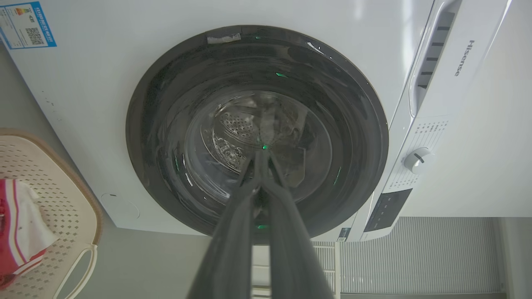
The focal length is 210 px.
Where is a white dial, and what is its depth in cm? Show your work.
Position in the image: (420, 159)
Opposite edges: (410, 170), (428, 150)
Size in pixels = √((428 − 410)² + (170 − 150)²) = 27 px
Physical size ≈ 5.6 cm
Distance from the camera = focal length × physical size / size in pixels = 210 × 5.6 / 27 = 43.6 cm
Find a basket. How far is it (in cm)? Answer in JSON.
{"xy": [80, 215], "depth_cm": 41.9}
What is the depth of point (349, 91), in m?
0.319
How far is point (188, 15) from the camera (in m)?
0.297
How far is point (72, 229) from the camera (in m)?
0.419
